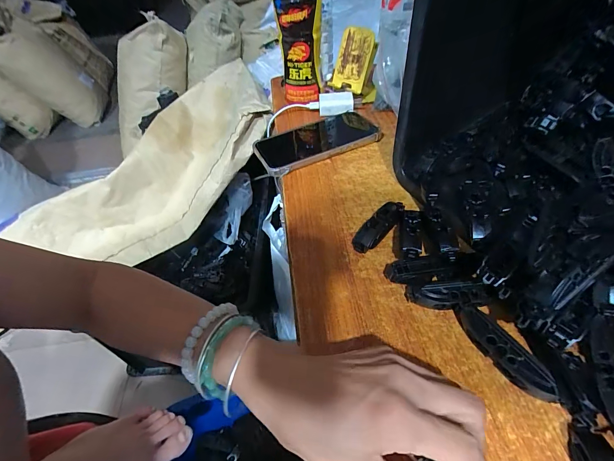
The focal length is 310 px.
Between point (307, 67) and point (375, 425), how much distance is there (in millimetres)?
473

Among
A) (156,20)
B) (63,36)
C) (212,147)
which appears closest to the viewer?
(212,147)

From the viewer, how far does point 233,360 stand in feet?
0.665

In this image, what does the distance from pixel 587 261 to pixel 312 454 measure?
203 mm

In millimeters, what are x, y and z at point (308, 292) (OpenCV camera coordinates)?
(1, 55, 277)

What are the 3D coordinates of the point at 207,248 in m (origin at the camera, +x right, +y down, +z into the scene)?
(-0.255, 0.045, 0.799)

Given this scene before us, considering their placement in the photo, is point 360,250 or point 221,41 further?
point 221,41

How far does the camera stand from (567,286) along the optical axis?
0.657 ft

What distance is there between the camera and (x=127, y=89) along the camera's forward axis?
1281 millimetres

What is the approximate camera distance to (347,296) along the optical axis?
0.887 ft

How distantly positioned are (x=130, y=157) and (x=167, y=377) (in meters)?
0.575

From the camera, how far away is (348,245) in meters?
0.309

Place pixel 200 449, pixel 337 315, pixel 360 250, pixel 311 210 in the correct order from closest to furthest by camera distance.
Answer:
pixel 337 315 → pixel 360 250 → pixel 311 210 → pixel 200 449

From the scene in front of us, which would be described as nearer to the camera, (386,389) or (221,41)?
(386,389)

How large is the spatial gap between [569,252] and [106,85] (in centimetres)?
278.3

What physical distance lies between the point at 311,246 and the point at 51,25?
2704 mm

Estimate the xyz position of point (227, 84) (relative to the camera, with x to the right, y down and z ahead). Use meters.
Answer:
(-0.187, -0.341, 0.731)

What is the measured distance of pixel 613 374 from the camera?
184 mm

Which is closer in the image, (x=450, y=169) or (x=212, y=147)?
(x=450, y=169)

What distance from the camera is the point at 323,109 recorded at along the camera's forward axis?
487 millimetres

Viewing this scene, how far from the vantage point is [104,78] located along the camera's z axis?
2.240m

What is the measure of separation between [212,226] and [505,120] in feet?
2.170

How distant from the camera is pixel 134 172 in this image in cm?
71.5
